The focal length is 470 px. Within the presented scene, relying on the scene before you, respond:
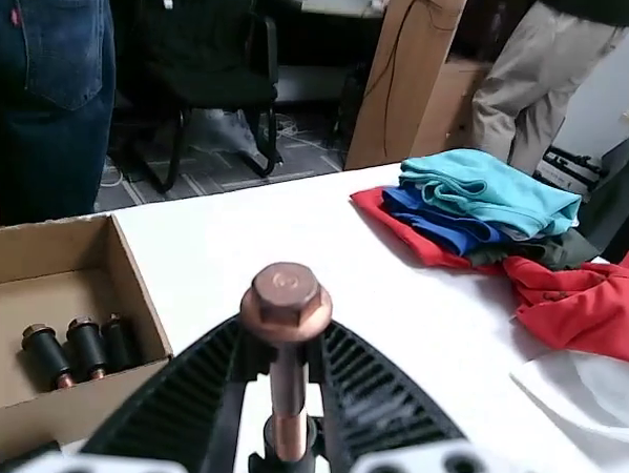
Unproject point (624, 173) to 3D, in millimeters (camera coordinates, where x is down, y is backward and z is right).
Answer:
(-260, -2002, 1291)

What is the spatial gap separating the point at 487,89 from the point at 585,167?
0.937 m

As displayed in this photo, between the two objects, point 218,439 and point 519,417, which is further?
point 519,417

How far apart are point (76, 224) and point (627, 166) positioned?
2265 mm

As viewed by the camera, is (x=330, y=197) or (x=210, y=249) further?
(x=330, y=197)

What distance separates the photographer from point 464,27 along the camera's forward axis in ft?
6.106

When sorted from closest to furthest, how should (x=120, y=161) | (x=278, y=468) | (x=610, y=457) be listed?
(x=278, y=468) → (x=610, y=457) → (x=120, y=161)

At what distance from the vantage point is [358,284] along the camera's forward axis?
45.2cm

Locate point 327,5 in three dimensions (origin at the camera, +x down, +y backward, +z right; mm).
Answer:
(-964, -1999, 52)

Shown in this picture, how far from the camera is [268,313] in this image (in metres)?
0.114

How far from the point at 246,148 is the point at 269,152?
9.37 inches

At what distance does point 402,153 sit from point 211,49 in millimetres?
919

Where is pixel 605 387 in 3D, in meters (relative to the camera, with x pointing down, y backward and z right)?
(0.115, -0.366, 0.222)

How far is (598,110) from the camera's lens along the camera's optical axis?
7.634 ft

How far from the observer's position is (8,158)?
0.648 meters

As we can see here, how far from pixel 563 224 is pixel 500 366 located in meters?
0.203

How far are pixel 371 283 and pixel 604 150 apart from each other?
237.9cm

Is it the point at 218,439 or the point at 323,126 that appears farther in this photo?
the point at 323,126

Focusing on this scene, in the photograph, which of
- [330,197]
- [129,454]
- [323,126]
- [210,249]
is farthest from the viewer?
[323,126]

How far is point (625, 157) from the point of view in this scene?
219.0cm

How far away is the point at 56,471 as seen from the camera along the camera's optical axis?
7.2 cm

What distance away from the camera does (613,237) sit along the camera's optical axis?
152.4cm

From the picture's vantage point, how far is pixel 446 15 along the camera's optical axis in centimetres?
172.8
